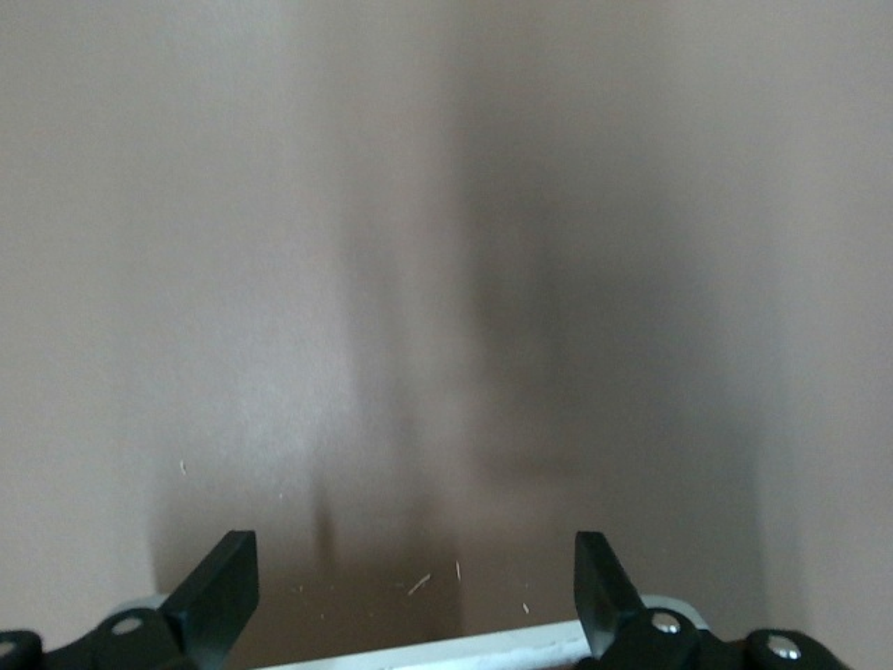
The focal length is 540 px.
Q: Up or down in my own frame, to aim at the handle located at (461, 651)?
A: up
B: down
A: B
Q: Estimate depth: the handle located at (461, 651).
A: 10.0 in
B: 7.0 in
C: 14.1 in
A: B
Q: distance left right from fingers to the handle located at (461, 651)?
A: Right by 0.5 in
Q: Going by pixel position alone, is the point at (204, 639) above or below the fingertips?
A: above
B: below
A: B
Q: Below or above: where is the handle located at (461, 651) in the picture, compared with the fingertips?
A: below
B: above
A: A
